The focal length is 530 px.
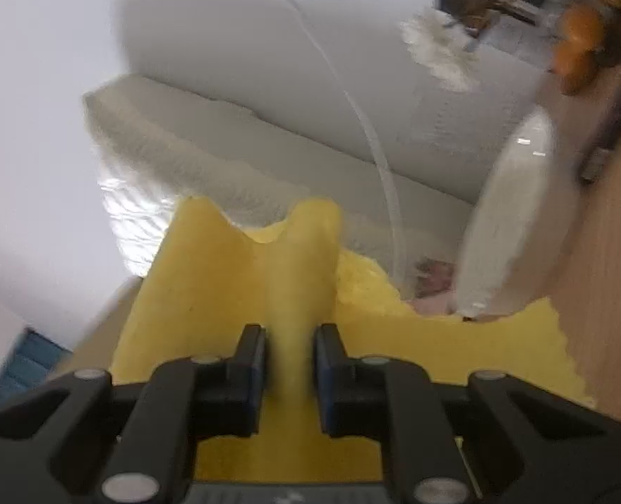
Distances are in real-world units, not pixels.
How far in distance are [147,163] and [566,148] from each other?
1.578 ft

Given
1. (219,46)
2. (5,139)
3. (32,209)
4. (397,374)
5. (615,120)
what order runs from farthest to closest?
(32,209) > (5,139) > (219,46) > (615,120) > (397,374)

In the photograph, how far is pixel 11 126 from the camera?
0.891 m

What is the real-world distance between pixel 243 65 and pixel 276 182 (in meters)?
0.140

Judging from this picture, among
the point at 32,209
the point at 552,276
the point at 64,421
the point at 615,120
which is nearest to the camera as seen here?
the point at 64,421

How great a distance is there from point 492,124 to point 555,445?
46.8 centimetres

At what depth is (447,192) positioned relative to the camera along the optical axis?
1.962 ft

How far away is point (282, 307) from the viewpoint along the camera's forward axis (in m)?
0.131

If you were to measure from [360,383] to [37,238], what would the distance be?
4.856ft

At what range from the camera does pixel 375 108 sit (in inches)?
21.51

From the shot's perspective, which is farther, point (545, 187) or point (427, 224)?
point (427, 224)

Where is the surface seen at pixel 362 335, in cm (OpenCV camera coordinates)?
(1.4, 2.3, 14.3)

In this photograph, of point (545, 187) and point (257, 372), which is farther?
point (545, 187)

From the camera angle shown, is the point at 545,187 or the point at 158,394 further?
the point at 545,187

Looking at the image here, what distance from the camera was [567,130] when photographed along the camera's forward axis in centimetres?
33.2

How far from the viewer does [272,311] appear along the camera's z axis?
131mm

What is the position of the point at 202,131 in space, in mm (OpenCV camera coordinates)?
(-128, -143, 606)

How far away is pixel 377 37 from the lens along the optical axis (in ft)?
1.549

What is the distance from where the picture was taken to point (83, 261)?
132.3cm

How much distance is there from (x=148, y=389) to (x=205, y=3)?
524 mm

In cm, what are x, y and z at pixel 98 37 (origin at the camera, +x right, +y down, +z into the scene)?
(-27.8, -27.9, 61.0)

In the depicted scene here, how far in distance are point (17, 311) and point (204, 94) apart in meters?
2.355

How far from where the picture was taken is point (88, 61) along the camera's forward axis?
0.656m
